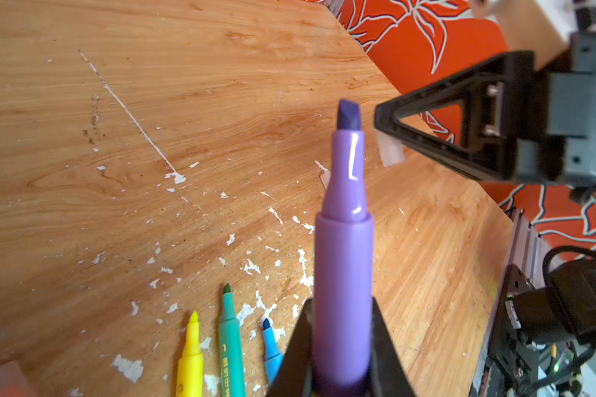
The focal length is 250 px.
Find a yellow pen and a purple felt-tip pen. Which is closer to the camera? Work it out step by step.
Yellow pen: at (193, 383), depth ~ 16.7 cm
Purple felt-tip pen: at (344, 221), depth ~ 6.1 cm
Compare the depths: 6.1 < 16.7
Closer to the camera: purple felt-tip pen
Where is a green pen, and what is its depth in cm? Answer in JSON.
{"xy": [228, 331], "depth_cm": 19.0}
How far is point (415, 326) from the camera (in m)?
0.289
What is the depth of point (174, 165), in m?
0.251
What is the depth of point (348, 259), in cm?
6.1
